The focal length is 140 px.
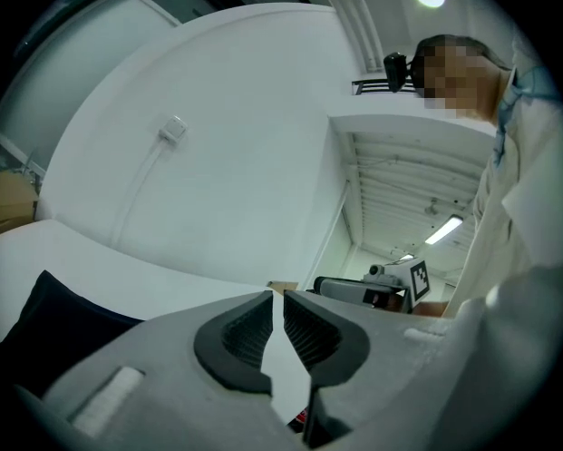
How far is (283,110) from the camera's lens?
752 mm

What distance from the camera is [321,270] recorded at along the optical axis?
282.0 cm

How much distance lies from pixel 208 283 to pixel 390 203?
3.08 metres

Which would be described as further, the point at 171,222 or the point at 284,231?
the point at 284,231

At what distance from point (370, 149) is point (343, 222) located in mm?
1865

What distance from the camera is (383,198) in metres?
2.27

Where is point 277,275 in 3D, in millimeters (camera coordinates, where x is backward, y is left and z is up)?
(-1210, 33, -456)

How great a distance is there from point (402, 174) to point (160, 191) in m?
2.60

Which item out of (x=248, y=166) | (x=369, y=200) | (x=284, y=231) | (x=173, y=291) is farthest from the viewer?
(x=369, y=200)

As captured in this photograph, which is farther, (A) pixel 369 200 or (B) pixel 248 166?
(A) pixel 369 200

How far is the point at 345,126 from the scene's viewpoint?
1186 mm

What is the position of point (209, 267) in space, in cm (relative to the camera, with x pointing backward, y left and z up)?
(-68.1, 38.9, -22.8)

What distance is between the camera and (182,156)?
458 millimetres

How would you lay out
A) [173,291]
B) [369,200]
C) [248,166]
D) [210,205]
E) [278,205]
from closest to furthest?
[173,291] → [210,205] → [248,166] → [278,205] → [369,200]

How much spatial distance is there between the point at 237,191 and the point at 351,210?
2.79m

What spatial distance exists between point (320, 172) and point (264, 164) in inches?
29.86

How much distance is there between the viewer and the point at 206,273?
670mm

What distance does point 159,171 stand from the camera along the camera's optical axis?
16.03 inches

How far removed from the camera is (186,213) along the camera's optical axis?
0.54 meters

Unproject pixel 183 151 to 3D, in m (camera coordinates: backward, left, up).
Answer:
(-0.454, 0.405, 0.303)

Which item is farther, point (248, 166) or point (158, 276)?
point (248, 166)

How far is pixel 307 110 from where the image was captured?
3.017ft

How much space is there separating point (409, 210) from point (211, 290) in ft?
10.53
